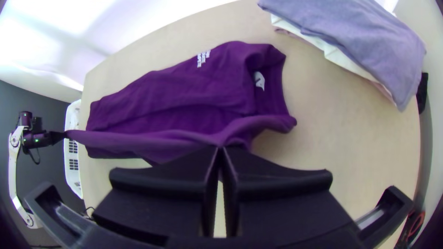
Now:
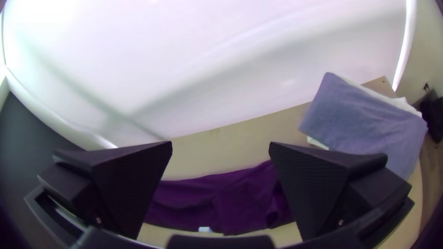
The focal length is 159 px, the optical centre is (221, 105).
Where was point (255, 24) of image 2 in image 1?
out of view
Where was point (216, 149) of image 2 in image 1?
[162, 47]
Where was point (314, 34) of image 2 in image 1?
out of view
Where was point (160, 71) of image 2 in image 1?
out of view
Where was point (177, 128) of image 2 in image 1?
[129, 41]
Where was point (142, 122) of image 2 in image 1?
[94, 42]
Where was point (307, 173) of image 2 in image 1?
on the gripper
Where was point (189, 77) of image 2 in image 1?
out of view
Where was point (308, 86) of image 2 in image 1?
out of view
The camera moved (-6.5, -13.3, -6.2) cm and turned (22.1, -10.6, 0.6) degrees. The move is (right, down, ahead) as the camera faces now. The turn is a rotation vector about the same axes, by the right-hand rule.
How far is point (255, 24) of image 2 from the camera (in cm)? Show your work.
In image 1: out of view, so can't triangulate
Depth by eye: about 33.3 cm
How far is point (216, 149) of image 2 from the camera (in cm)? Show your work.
In image 1: (162, 47)
Lens distortion: too large to triangulate
Depth by eye: about 49.3 cm
